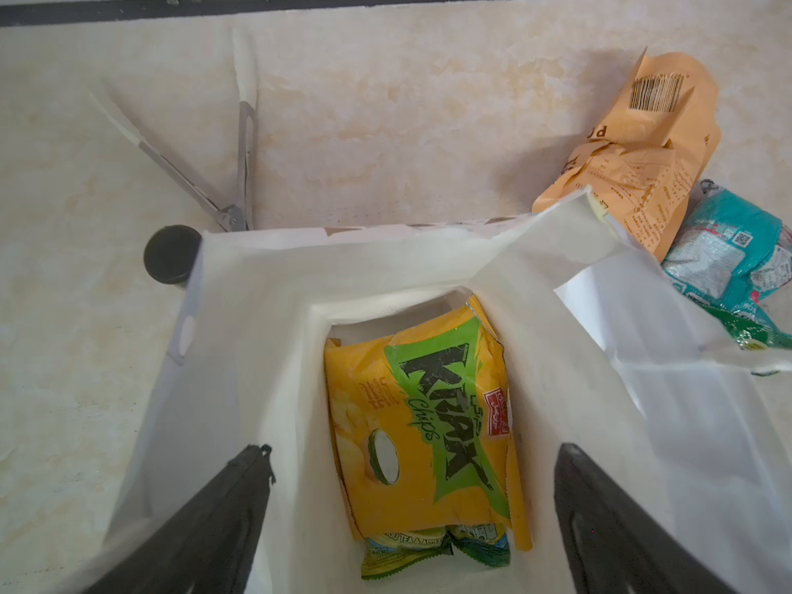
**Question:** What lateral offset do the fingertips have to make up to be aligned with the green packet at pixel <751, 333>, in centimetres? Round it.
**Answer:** 33 to the right

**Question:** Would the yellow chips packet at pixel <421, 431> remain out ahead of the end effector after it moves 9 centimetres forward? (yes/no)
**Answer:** Yes.

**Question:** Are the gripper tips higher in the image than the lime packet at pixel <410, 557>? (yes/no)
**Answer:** Yes.

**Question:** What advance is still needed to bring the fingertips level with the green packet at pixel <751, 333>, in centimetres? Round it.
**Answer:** 20

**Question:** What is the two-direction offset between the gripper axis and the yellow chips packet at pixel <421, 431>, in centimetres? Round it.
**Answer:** 1 to the right, 14 down

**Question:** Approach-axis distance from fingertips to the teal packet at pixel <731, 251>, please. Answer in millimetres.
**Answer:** 252

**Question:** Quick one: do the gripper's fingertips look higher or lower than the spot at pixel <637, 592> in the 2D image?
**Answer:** Higher.

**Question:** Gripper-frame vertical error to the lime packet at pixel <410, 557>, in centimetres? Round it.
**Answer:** 24 down

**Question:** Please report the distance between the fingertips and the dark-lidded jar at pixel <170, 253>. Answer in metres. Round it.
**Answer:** 0.23

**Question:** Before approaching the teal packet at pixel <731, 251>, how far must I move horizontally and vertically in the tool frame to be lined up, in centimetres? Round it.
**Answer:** 33 to the right, 5 down

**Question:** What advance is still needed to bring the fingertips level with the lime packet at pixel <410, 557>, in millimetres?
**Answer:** 94

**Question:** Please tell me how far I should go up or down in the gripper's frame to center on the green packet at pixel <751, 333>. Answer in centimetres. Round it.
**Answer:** 11 down

